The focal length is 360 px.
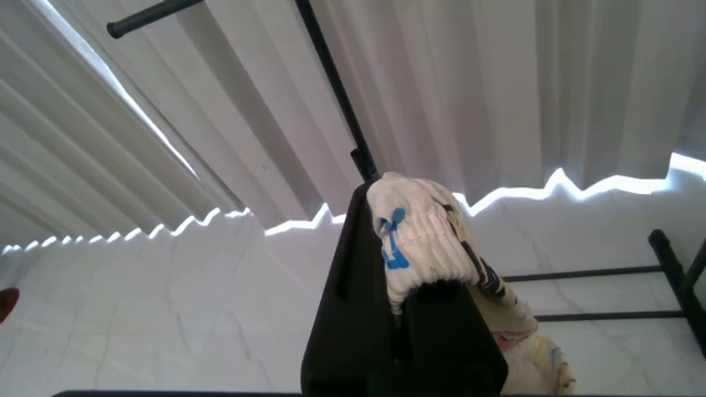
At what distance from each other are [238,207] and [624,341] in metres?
1.652

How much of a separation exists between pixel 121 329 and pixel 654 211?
2210 mm

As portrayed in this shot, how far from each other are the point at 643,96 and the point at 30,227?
306.3 cm

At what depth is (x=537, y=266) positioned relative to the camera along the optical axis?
4.000ft

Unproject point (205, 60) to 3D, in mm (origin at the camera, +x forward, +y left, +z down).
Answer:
(1162, 470, -455)

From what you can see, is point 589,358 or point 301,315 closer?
point 589,358

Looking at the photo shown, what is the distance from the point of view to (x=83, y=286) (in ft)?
6.349

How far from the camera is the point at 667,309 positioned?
3.309ft

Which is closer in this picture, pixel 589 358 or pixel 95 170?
pixel 589 358

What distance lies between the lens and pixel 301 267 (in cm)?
155.8

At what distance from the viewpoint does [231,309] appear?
1.553 metres

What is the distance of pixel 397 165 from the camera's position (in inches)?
56.15

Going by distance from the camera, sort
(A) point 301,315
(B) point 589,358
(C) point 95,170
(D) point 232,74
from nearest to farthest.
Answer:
(B) point 589,358 → (D) point 232,74 → (A) point 301,315 → (C) point 95,170

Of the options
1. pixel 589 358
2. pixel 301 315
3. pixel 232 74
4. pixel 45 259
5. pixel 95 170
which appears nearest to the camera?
pixel 589 358

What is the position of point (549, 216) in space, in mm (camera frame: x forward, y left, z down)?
(1309, -730, 61)

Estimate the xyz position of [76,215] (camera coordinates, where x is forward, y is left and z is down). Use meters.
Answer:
(2.021, 1.555, 0.089)

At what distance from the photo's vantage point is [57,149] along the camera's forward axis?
5.445 feet

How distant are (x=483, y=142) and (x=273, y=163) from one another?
2.680 ft

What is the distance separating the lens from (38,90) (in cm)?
145.3

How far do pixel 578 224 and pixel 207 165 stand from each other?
153.9cm

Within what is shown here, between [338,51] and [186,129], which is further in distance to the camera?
[186,129]

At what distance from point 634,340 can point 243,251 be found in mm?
1504

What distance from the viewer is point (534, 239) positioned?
1.279m
